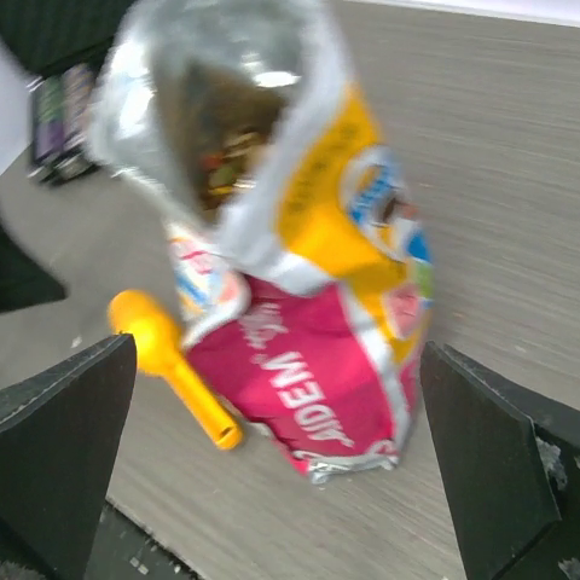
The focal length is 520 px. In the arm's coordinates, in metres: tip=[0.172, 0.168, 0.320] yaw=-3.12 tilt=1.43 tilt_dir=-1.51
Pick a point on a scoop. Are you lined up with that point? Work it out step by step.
Scoop: pixel (139, 319)
Going straight down, the gripper lands at: (385, 514)
Error right in the picture ≈ -0.214 m
Error up in the picture ≈ 0.177 m
Picture right, in the arm's axes = (cos(yaw), sin(yaw)) = (cos(-3.12), sin(-3.12)) = (-1.000, -0.022)
Picture up, in the arm's axes = (-sin(yaw), cos(yaw)) = (0.022, -1.000)
Move = error right × picture right + error up × picture up = -0.214 × (-1.000, -0.022) + 0.177 × (0.022, -1.000) = (0.218, -0.172) m
New position = tip + move = (0.172, 0.168) + (0.218, -0.172) = (0.390, -0.004) m
Length of the move = √(0.218² + (-0.172)²) = 0.278 m
Lined up (within 0.02 m)? 0.278 ≥ 0.02, so no
